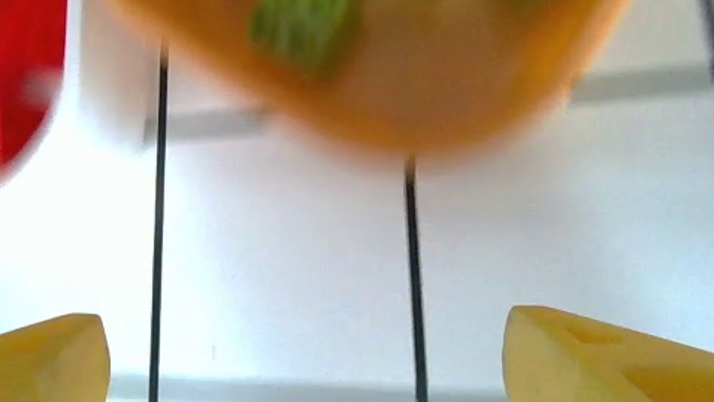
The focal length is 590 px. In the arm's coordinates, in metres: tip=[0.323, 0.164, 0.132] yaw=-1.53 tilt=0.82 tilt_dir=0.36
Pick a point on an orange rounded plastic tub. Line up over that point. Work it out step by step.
Orange rounded plastic tub: pixel (444, 72)
Going straight down, the gripper lands at: (411, 324)
Gap right in the picture: about 0.019 m
Gap up in the picture: about 0.084 m
Picture right, in the arm's axes = (cos(yaw), sin(yaw)) = (cos(-1.53), sin(-1.53)) = (0.041, -0.999)
Picture up, in the arm's axes = (-sin(yaw), cos(yaw)) = (0.999, 0.041)
Move = gap right * picture right + gap up * picture up = 0.019 * (0.041, -0.999) + 0.084 * (0.999, 0.041) = (0.085, -0.016) m
Target = tip + move = (0.323, 0.164) + (0.085, -0.016) = (0.408, 0.148) m
Distance to move = sqrt(0.085^2 + (-0.016)^2) = 0.086 m
Lined up already (within 0.02 m)? 0.086 >= 0.02, so no
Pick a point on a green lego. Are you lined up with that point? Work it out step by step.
Green lego: pixel (305, 17)
Going straight down, the gripper lands at: (411, 324)
Gap right in the picture: about -0.025 m
Gap up in the picture: about 0.103 m
Picture right, in the arm's axes = (cos(yaw), sin(yaw)) = (cos(-1.53), sin(-1.53)) = (0.041, -0.999)
Picture up, in the arm's axes = (-sin(yaw), cos(yaw)) = (0.999, 0.041)
Move = gap right * picture right + gap up * picture up = -0.025 * (0.041, -0.999) + 0.103 * (0.999, 0.041) = (0.102, 0.029) m
Target = tip + move = (0.323, 0.164) + (0.102, 0.029) = (0.425, 0.193) m
Distance to move = sqrt(0.102^2 + 0.029^2) = 0.106 m
Lined up (within 0.02 m)? 0.106 >= 0.02, so no
